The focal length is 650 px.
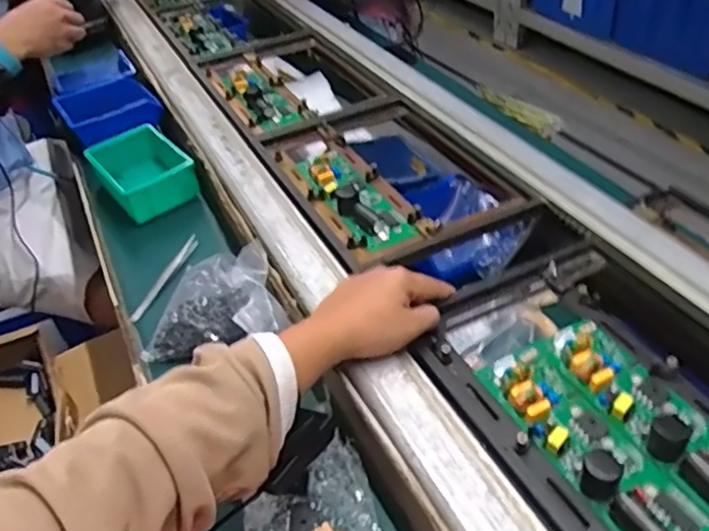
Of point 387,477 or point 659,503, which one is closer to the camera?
point 659,503

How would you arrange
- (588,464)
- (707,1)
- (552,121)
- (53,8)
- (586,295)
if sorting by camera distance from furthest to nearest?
(707,1) > (552,121) > (53,8) > (586,295) > (588,464)

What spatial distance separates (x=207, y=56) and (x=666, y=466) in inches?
38.02

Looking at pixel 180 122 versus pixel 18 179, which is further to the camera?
pixel 18 179

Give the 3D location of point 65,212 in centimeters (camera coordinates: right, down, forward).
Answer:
(-50.6, -9.4, 114.1)

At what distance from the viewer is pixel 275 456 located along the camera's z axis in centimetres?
42.7

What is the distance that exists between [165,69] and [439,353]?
2.395 feet

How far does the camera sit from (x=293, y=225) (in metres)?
0.664

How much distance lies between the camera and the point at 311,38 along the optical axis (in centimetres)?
114.1

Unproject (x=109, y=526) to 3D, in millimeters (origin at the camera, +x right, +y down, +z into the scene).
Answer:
(-124, 132, 329)

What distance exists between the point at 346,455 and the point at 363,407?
0.048 metres

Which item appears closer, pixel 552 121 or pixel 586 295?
pixel 586 295

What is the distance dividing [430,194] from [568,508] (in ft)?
1.517

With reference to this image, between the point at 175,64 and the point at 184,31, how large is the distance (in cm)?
18.5

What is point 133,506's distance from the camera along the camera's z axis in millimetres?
345

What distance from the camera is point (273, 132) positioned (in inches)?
33.74

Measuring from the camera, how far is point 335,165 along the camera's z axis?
2.534 ft

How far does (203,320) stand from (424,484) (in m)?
0.287

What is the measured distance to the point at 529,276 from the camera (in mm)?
593

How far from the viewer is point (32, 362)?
941 millimetres

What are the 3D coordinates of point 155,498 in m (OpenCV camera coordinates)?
(-0.109, 0.128, 0.357)

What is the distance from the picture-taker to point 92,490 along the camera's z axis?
1.065ft

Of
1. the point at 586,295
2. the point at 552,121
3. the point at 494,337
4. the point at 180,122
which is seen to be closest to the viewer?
the point at 586,295
